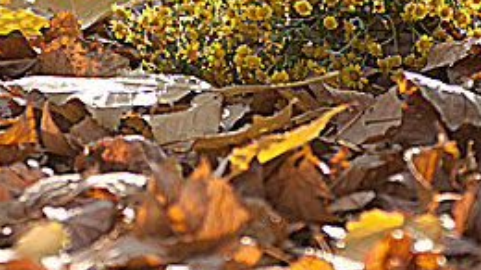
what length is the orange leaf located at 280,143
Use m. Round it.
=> 0.1
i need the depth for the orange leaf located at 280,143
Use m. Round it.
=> 1.2
